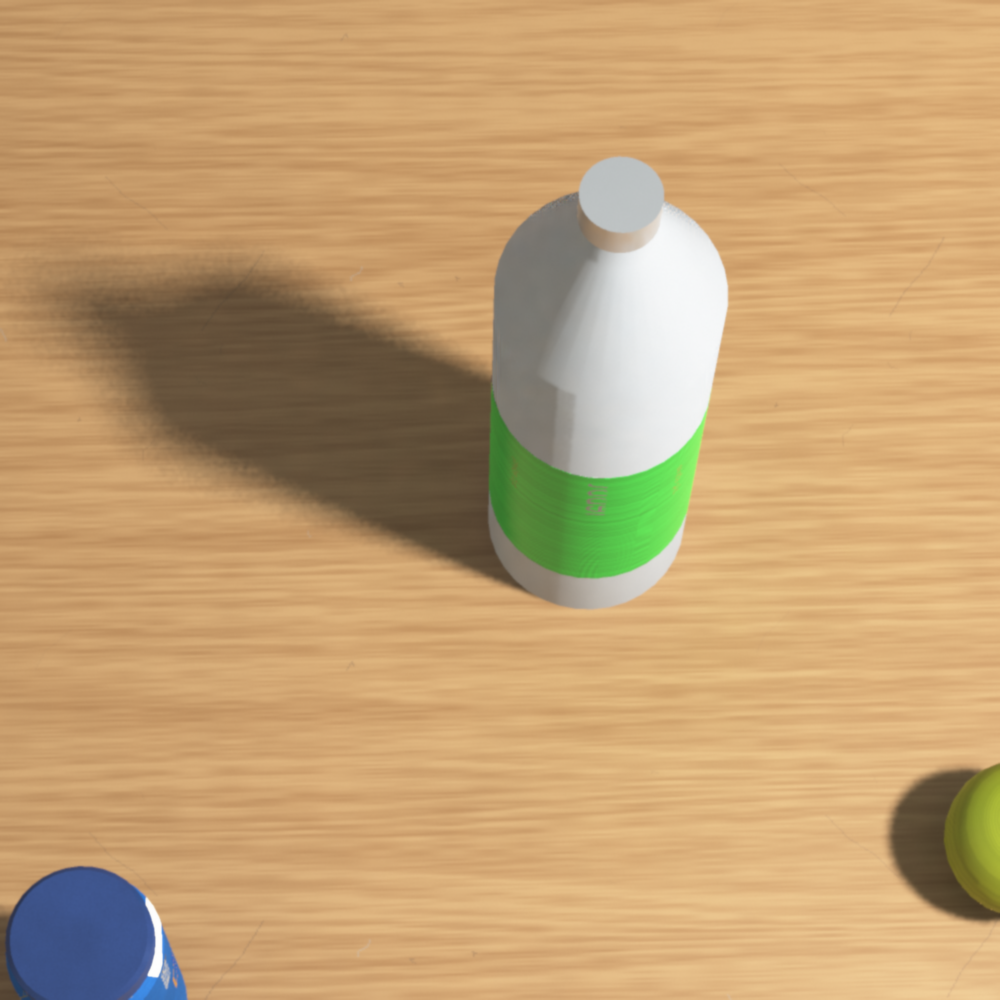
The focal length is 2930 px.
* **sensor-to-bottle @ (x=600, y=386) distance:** 1.08m
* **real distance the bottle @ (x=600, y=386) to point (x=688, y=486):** 0.16m
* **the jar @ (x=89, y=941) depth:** 1.11m
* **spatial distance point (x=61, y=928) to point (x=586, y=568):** 0.28m
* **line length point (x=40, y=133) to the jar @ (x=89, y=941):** 0.44m
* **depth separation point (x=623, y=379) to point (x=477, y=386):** 0.26m
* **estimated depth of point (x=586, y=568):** 1.25m
